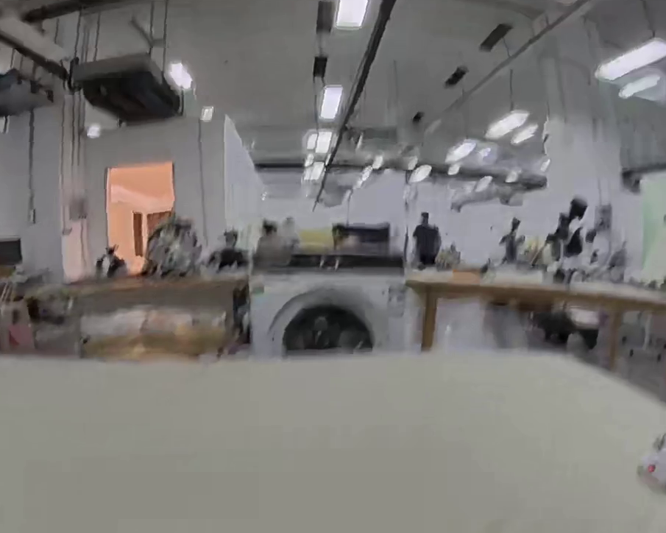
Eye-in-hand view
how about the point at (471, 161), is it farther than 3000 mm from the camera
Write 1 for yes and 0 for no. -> 1
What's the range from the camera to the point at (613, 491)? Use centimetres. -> 41 cm
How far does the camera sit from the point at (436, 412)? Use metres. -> 0.68 m
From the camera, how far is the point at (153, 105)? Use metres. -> 5.67 m
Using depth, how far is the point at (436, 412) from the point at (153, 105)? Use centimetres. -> 631 cm
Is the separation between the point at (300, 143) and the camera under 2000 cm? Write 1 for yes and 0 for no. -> 1
